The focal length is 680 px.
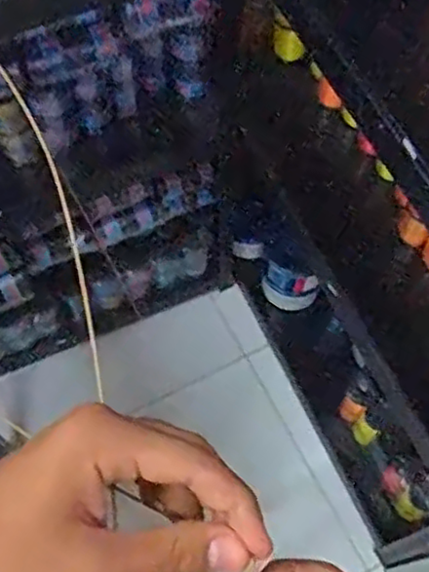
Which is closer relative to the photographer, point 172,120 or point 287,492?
point 172,120

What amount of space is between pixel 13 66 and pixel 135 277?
1.938 ft

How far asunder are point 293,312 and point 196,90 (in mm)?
557

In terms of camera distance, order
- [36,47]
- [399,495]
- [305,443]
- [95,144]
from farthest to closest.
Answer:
1. [305,443]
2. [399,495]
3. [95,144]
4. [36,47]

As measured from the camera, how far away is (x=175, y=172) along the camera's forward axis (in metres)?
1.215

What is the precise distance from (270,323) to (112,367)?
1.224 feet

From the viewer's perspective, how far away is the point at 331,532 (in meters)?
1.358

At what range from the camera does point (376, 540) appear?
1.275m

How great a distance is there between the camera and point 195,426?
151.2 cm

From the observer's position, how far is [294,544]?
1397mm

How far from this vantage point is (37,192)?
108.8 centimetres

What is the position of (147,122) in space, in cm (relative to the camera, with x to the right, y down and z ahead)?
(-10.4, -25.6, 107.6)

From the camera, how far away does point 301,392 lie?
4.787ft

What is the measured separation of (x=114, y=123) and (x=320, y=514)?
887 mm

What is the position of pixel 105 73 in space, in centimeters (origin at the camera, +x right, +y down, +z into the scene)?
(-14.8, -29.1, 94.5)

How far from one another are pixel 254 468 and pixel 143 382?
0.314 meters

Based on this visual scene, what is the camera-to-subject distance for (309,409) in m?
1.447

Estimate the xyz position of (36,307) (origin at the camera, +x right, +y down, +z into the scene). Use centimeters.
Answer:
(-34.7, 4.4, 133.7)

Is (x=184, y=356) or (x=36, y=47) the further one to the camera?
(x=184, y=356)

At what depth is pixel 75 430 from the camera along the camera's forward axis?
268 millimetres

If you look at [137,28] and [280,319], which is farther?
[280,319]

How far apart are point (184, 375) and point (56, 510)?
1.272 meters

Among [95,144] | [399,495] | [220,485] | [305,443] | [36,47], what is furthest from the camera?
[305,443]
